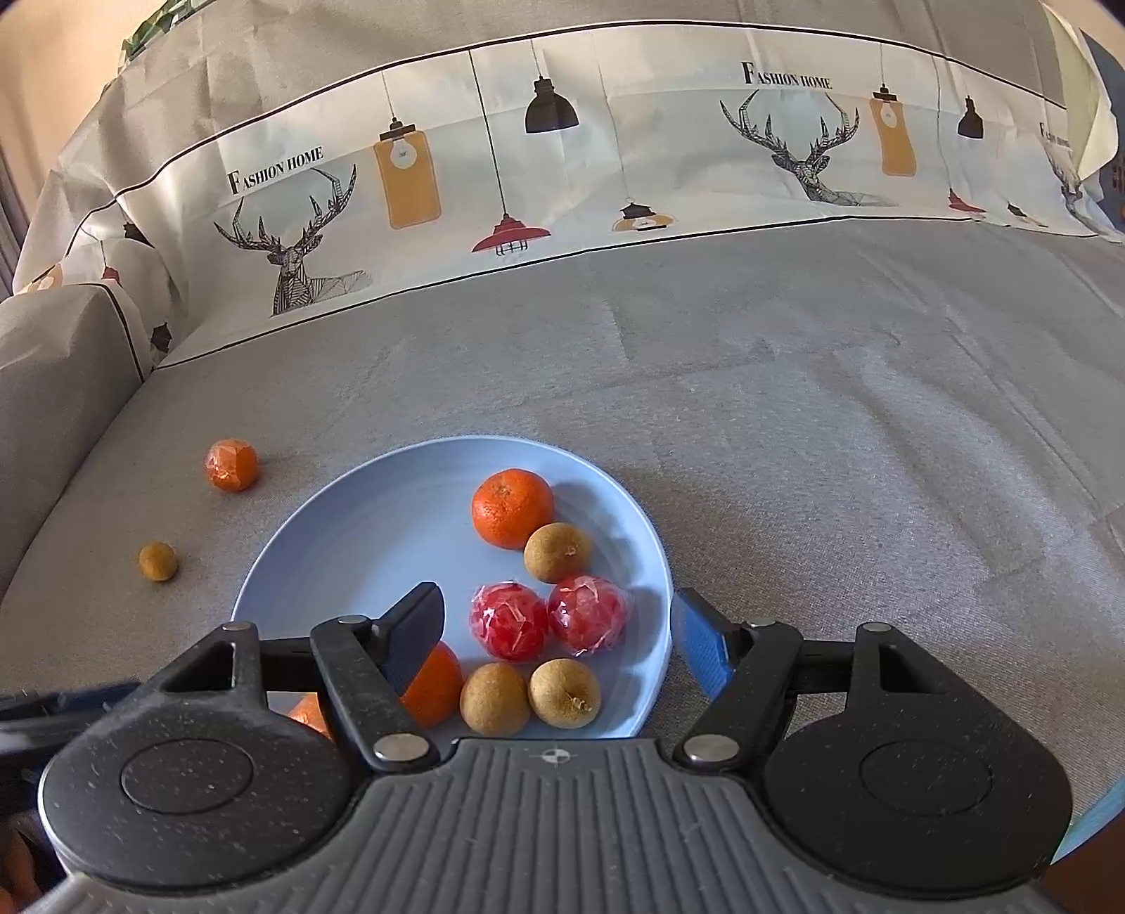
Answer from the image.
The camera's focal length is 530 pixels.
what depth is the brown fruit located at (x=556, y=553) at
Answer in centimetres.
Roughly 21.5 cm.
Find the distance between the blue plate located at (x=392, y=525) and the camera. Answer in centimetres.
Roughly 25.8 cm.
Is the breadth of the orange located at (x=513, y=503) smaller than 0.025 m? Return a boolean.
False
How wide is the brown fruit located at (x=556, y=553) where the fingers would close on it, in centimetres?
Roughly 2.6 cm.
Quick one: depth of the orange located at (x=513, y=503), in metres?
Roughly 0.229 m.
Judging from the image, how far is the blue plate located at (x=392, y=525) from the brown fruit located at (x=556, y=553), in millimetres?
Roughly 94 mm.
